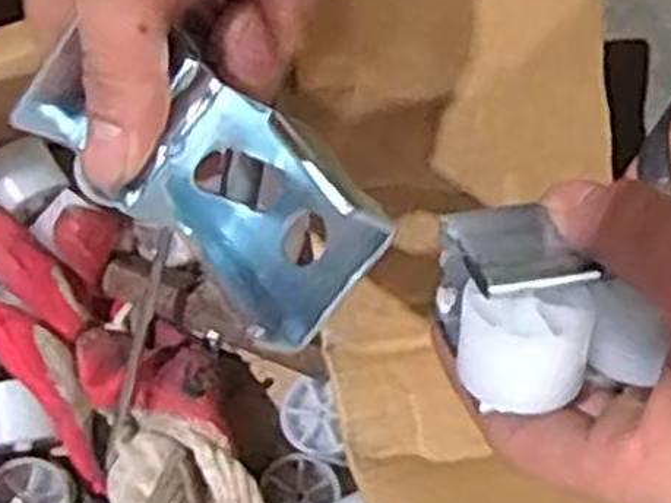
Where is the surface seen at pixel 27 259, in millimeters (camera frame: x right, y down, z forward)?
(-125, 3, 430)

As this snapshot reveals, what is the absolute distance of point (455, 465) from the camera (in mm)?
388

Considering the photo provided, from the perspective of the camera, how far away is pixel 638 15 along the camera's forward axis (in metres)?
0.511

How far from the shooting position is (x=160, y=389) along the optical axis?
1.472 feet

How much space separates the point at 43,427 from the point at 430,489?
0.173 m

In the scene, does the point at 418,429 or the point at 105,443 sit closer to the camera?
the point at 418,429

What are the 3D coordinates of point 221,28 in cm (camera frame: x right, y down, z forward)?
(-3.1, -6.1, 28.4)

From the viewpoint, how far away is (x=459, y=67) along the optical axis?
402 millimetres

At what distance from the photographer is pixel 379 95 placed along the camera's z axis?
39.2cm

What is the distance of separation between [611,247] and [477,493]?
0.156m

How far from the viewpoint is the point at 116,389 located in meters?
0.442

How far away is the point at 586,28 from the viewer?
42.0 centimetres

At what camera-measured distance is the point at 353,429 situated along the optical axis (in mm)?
387

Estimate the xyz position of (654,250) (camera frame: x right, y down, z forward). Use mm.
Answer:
(76, 0, 248)

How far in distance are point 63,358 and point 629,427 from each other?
10.26 inches

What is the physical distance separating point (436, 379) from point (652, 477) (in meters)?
0.151

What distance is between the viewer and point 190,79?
0.917ft

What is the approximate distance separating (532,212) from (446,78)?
13.1 centimetres

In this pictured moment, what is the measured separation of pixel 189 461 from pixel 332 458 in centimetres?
6.3
